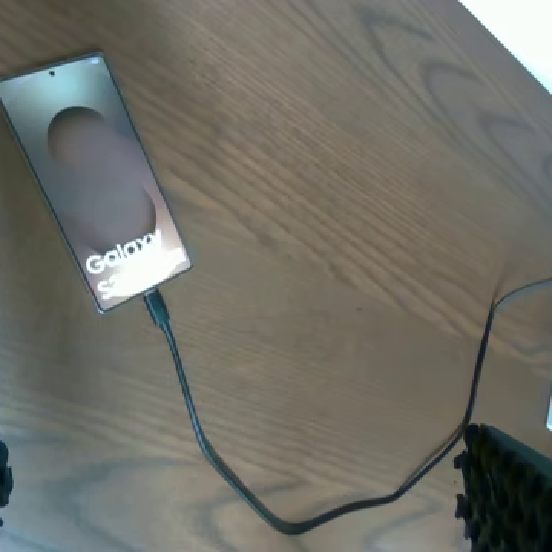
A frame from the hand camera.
How far must the end effector travel sideways and vertically to aim directly at the phone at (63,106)? Use cm. No need to be exact. Number only. Count right and down as positive.
-12, -3
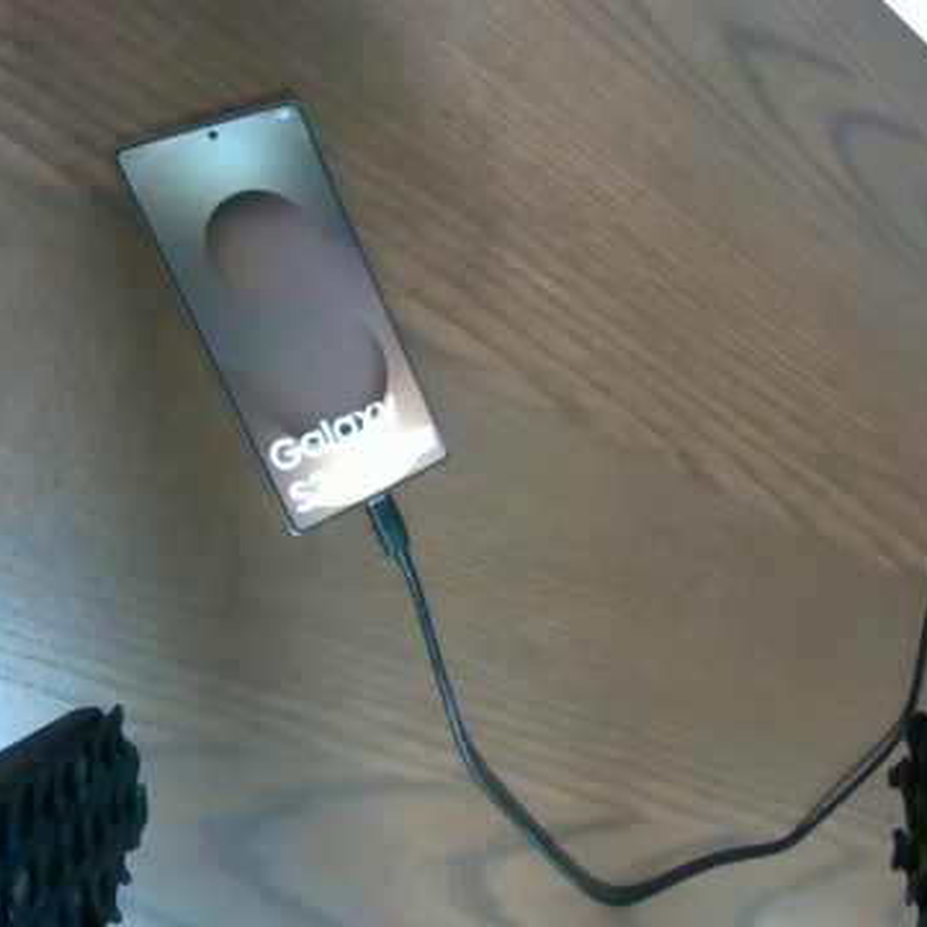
How far must the end effector travel sideways and vertically to aim directly at the phone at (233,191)? Use cm. No need to be exact. Number only. Count right and down as positive.
-12, -2
